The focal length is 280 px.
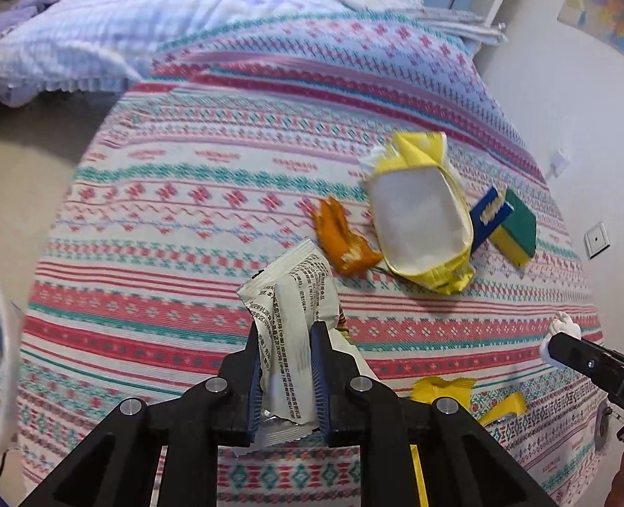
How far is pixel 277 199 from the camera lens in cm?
22.5

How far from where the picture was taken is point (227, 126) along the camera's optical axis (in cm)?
25.8

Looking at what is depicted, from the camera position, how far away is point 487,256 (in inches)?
10.24

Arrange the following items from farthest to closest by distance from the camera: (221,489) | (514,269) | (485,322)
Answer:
(514,269) → (485,322) → (221,489)

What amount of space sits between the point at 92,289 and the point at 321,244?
172 mm

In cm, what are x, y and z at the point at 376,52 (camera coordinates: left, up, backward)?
(-7.8, 23.1, -26.0)

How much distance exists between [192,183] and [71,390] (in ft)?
0.60

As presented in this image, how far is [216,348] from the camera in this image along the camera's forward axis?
156 mm

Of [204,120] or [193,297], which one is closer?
[193,297]

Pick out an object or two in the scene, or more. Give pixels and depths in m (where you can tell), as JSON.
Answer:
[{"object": "white printed wrapper", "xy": [294, 311], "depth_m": 0.122}, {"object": "light blue quilt", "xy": [124, 26]}, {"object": "patterned bedspread", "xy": [188, 205], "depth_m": 0.203}, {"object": "orange peel", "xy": [343, 238], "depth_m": 0.202}, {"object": "wall", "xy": [598, 132]}, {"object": "torn yellow bag", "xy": [423, 215], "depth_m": 0.183}]

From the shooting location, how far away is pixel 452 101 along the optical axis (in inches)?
12.23

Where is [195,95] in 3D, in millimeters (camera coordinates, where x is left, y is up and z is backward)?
(134, 188, -276)

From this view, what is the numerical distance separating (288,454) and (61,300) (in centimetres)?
18.9

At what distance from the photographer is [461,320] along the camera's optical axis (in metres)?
0.21

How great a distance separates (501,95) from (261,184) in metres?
1.65

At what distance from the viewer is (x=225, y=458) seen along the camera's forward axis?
0.12m

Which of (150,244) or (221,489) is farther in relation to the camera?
(150,244)

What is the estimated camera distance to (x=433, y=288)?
0.627 feet
